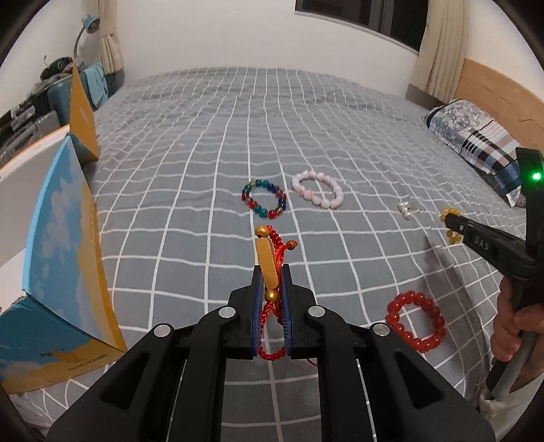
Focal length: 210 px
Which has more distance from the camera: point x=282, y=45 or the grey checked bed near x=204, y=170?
Point x=282, y=45
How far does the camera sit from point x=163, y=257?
18.6 cm
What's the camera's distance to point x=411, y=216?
27.2 cm
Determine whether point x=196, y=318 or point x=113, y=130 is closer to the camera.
Point x=196, y=318
